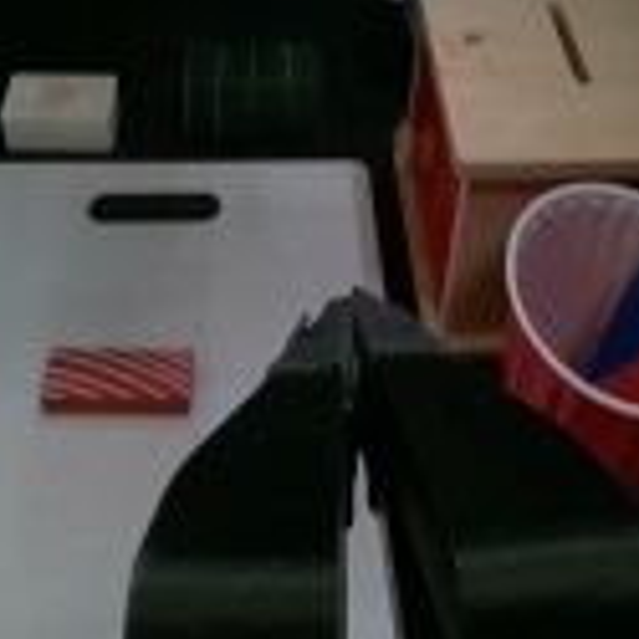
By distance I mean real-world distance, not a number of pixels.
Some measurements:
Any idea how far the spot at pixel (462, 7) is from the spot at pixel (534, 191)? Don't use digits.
eleven centimetres
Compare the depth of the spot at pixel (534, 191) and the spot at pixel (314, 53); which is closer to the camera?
the spot at pixel (534, 191)
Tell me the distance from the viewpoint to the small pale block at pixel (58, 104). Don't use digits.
fifty-five centimetres
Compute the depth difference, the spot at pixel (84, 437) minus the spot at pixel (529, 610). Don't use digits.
thirty-five centimetres
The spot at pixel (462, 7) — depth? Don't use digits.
forty-six centimetres
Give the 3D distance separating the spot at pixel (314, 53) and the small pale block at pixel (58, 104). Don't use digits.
eighteen centimetres
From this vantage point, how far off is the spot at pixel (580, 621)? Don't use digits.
seven centimetres
